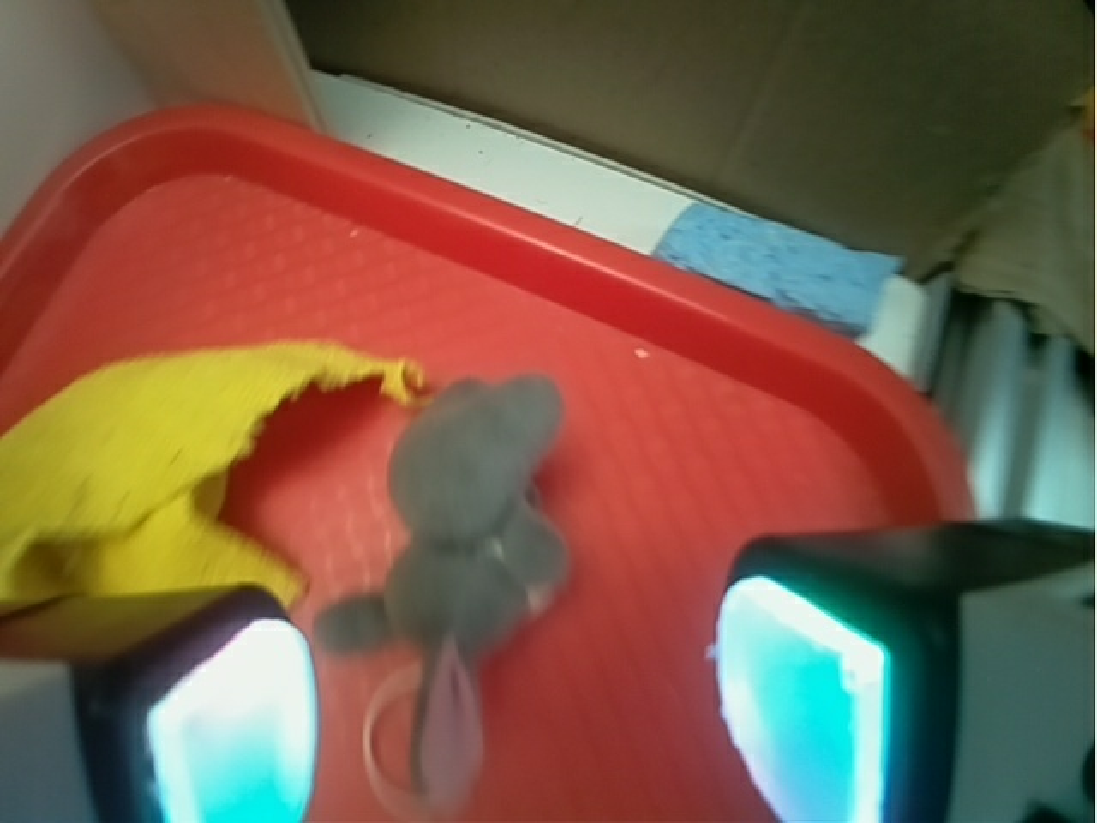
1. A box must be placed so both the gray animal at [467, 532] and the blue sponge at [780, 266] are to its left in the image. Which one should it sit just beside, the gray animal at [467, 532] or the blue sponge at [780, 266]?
the blue sponge
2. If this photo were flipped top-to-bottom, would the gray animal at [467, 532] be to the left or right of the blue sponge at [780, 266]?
left
